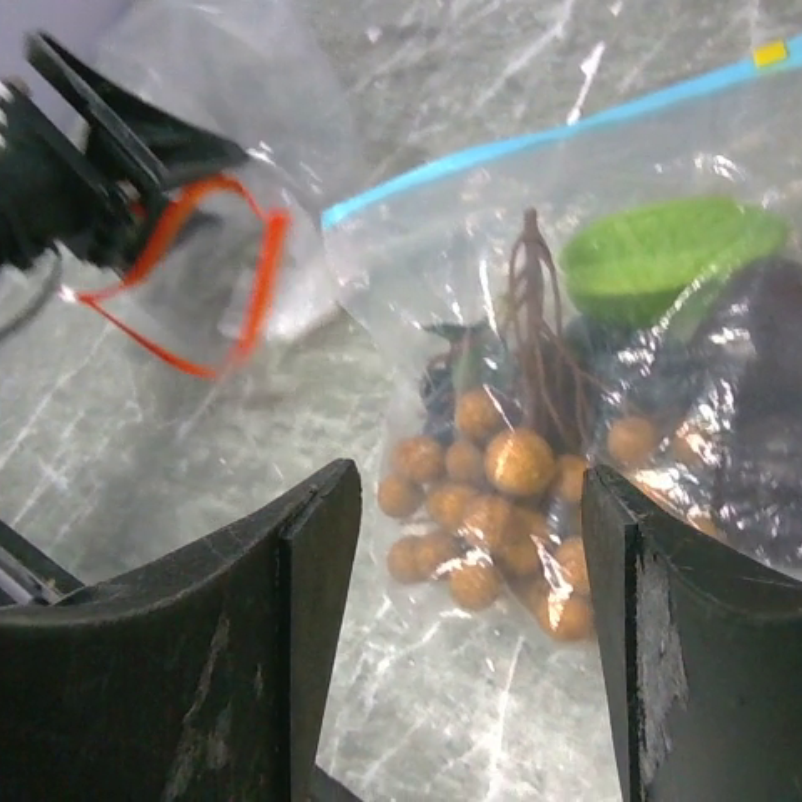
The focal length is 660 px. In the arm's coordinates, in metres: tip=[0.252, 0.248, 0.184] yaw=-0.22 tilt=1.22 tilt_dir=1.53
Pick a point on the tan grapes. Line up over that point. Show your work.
Tan grapes: pixel (500, 503)
Where the gripper would land: (652, 535)
Error right in the picture ≈ -0.045 m
Error up in the picture ≈ 0.009 m
Picture right, in the arm's axes = (cos(yaw), sin(yaw)) = (cos(-0.22), sin(-0.22)) = (0.976, -0.218)
Picture up, in the arm's axes = (-sin(yaw), cos(yaw)) = (0.218, 0.976)
Move = error right * picture right + error up * picture up = -0.045 * (0.976, -0.218) + 0.009 * (0.218, 0.976) = (-0.042, 0.019) m
Target = tip + move = (0.252, 0.248) + (-0.042, 0.019) = (0.210, 0.267) m
Length of the move = sqrt((-0.042)^2 + 0.019^2) = 0.046 m
Lined up before the move (within 0.02 m)? 0.046 >= 0.02, so no
